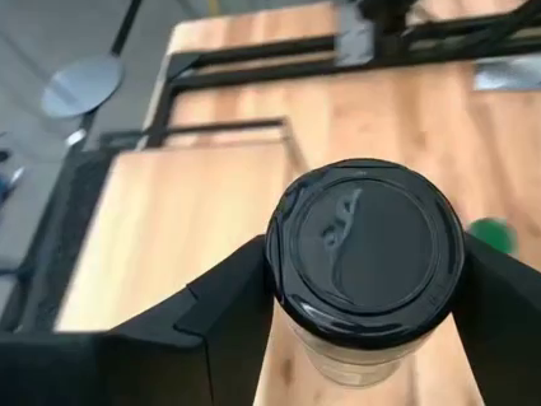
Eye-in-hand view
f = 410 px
[request] In the real world, how wide is the glossy black round jar lid? No need to be exact. Write numbers in words.
[reply] four centimetres
[request] What's the depth to the glossy black round jar lid? No need to be exact. Write numbers in words.
[reply] nine centimetres
